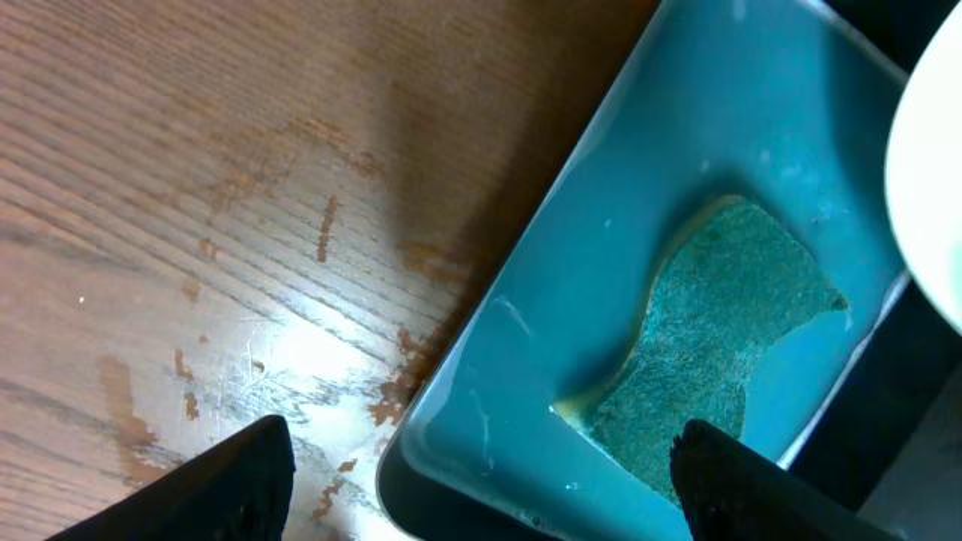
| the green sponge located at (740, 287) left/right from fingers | right by 10 cm |
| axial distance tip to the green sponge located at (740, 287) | 10 cm |
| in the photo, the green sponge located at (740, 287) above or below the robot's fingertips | above |
